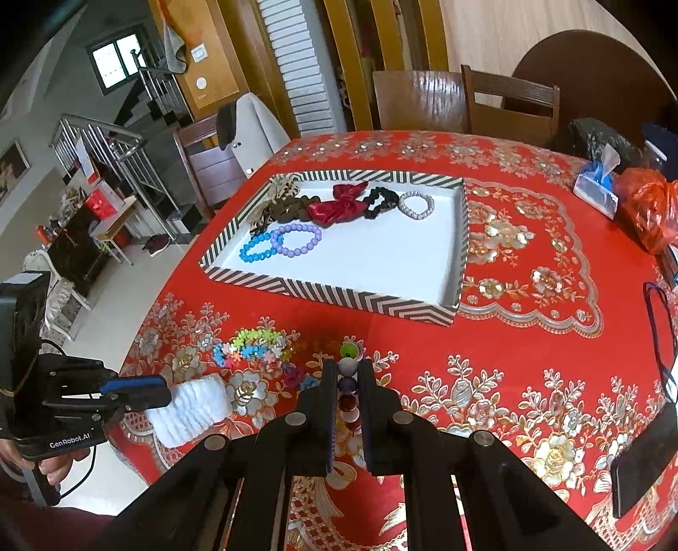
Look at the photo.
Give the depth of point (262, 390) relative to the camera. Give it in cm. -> around 24.0 centimetres
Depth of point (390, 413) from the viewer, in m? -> around 0.087 metres
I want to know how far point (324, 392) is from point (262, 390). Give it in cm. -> around 17.1 centimetres
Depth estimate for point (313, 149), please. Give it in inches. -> around 22.1 inches
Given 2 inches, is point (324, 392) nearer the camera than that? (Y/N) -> N
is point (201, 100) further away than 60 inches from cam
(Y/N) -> N
